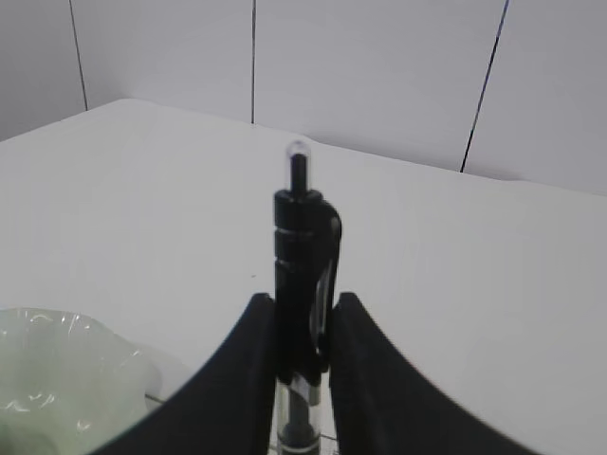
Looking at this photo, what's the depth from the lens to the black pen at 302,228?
103 millimetres.

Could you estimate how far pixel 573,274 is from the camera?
549 millimetres.

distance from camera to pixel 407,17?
729 millimetres.

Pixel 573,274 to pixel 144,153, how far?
635 millimetres.

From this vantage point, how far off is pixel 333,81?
817 millimetres.

